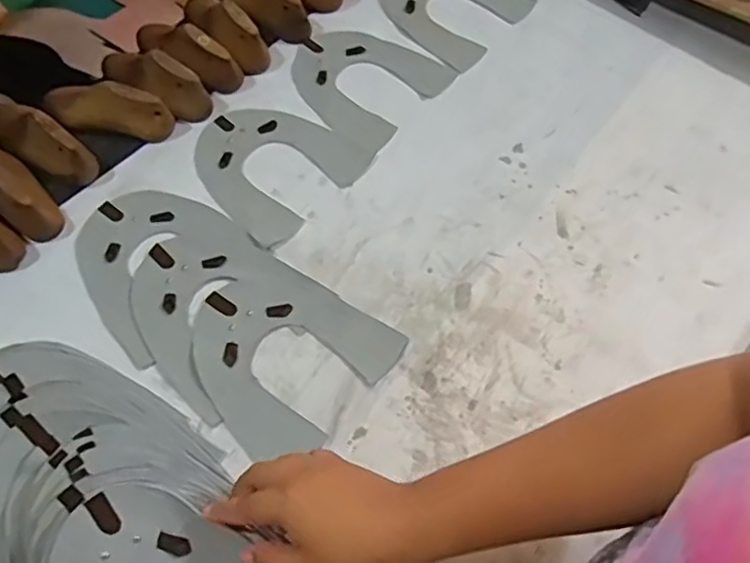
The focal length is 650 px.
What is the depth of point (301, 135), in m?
0.656
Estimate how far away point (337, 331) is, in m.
0.553
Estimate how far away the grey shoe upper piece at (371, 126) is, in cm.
71.7
